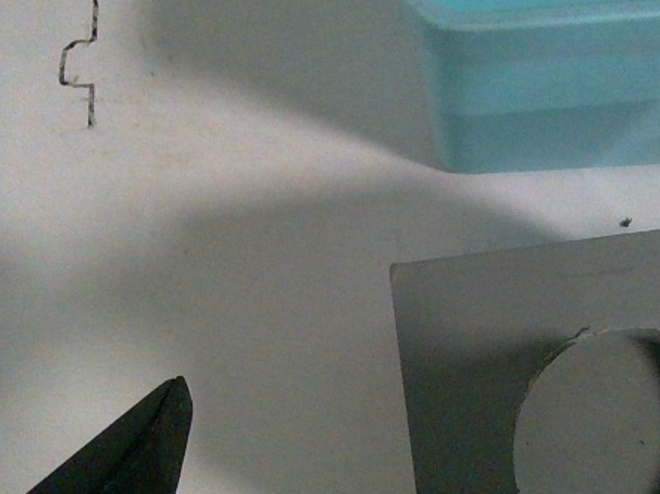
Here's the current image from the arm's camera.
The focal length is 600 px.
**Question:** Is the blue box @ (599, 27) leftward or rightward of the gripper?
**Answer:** right

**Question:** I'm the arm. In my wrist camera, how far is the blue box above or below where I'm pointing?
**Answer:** 2.0 inches up

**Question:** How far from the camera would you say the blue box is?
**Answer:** around 4.4 inches

